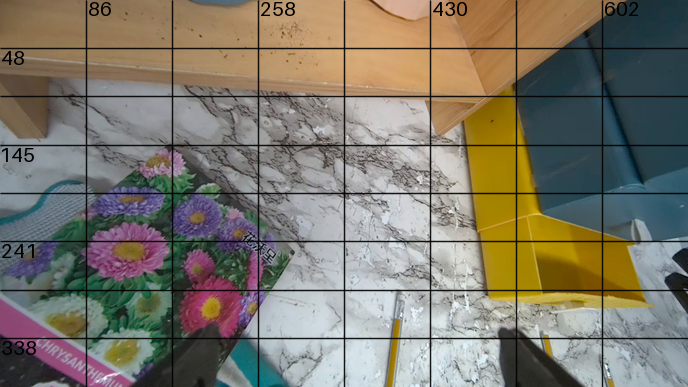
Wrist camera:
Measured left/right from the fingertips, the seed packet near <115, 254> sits 134 millimetres left.
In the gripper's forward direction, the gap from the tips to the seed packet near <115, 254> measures 65 millimetres.
